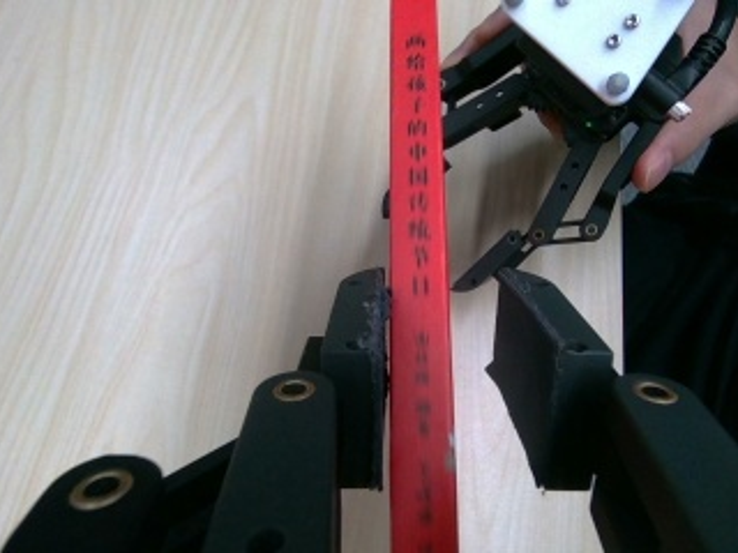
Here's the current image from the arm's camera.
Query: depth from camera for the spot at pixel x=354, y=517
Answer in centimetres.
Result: Maybe 24.1 cm.
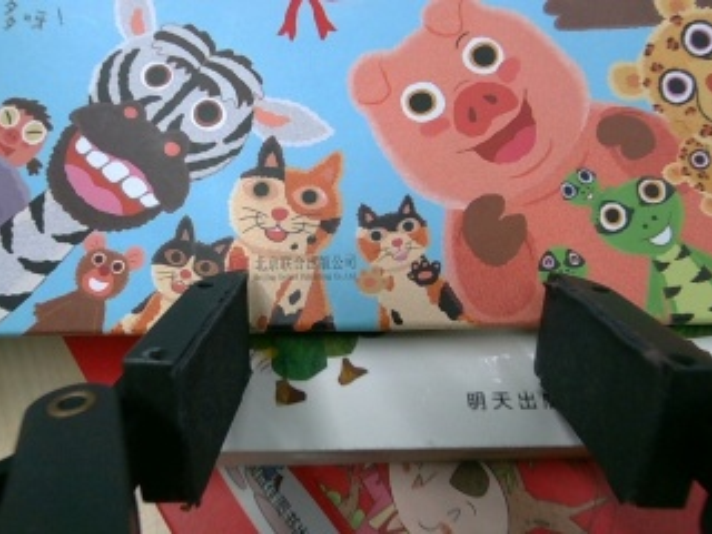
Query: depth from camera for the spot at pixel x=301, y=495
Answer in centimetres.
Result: Maybe 10.6 cm.
